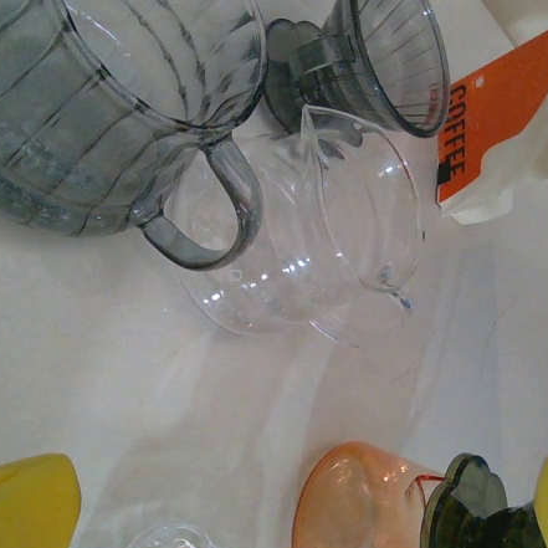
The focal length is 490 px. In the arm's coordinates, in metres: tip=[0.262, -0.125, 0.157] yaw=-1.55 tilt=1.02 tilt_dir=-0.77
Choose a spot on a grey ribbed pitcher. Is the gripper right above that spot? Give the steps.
Grey ribbed pitcher: pixel (71, 111)
Spot straight below the gripper: (29, 439)
Gap right in the picture ≈ -0.024 m (as if seen from straight overhead; perspective puts the point's pixel right of the landing spot)
Gap up in the picture ≈ 0.097 m
Picture right, in the arm's axes = (cos(yaw), sin(yaw)) = (cos(-1.55), sin(-1.55)) = (0.021, -1.000)
Picture up, in the arm's axes = (-sin(yaw), cos(yaw)) = (1.000, 0.021)
Move = gap right · picture right + gap up · picture up = -0.024 · (0.021, -1.000) + 0.097 · (1.000, 0.021) = (0.096, 0.026) m
Goal = tip + move = (0.262, -0.125) + (0.096, 0.026) = (0.358, -0.099) m
Length of the move = √(0.096² + 0.026²) = 0.099 m
Lined up (within 0.02 m)? 0.099 ≥ 0.02, so no
